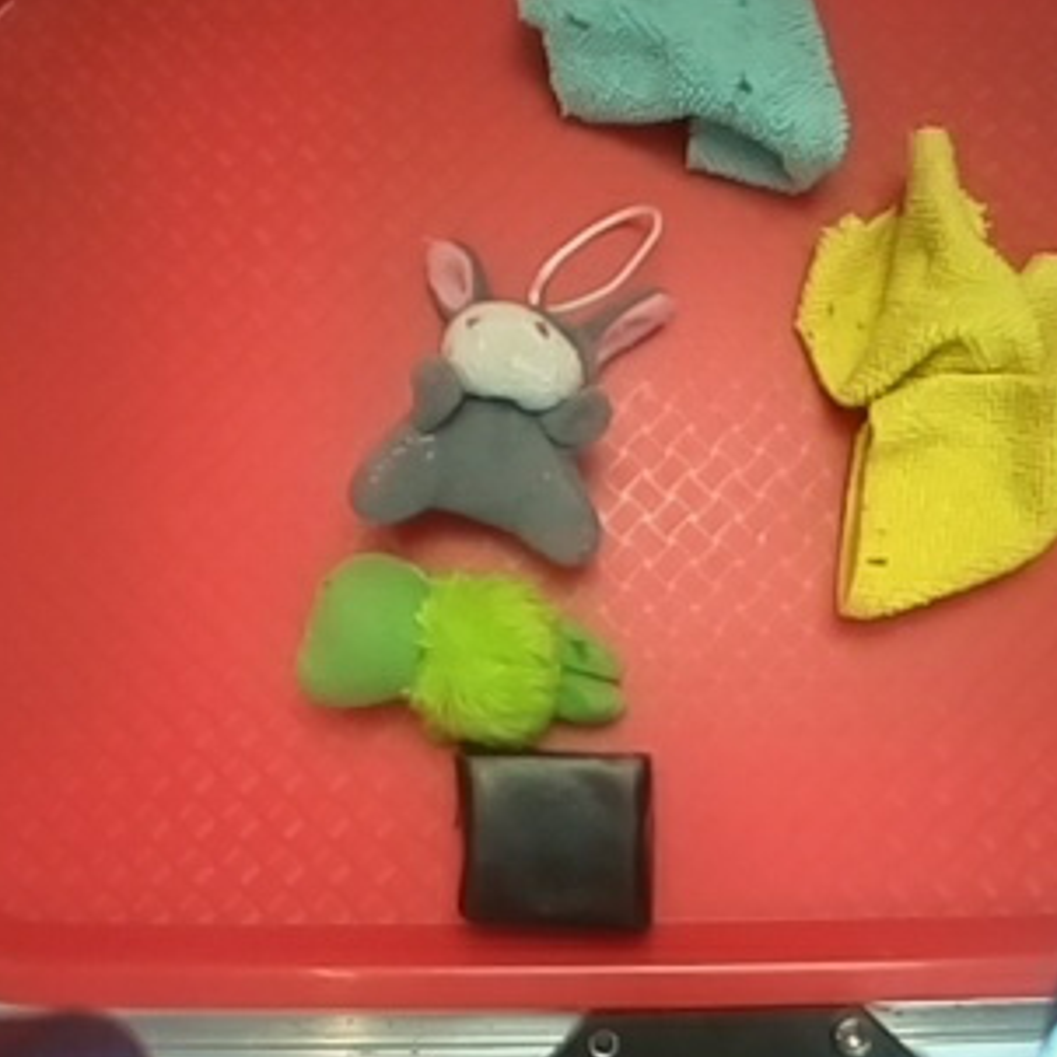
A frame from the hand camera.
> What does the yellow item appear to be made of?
Terry cloth or similar fabric
> Is the breadth of the black block located at (551, 841) smaller than 3.8 in?
Yes
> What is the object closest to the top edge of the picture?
A light blue cloth
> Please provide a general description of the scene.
A red tray with a woven-pattern texture holds several small items. A grey plush toy with pink-lined ears, a green plush toy with a fuzzy body and a black square object are arranged roughly in a column. A light blue cloth lies near the top, and a yellow cloth lies on the right.
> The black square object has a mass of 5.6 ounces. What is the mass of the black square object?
The black square object has a mass of 5.6 ounces.
